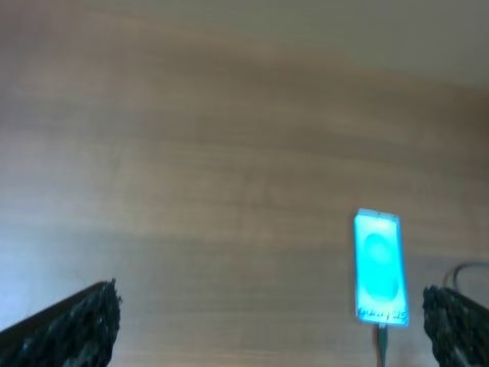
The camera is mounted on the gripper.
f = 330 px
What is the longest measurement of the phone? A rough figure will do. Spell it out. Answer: One hundred fifty-six millimetres.
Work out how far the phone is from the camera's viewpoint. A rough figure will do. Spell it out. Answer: Four hundred twenty-nine millimetres.
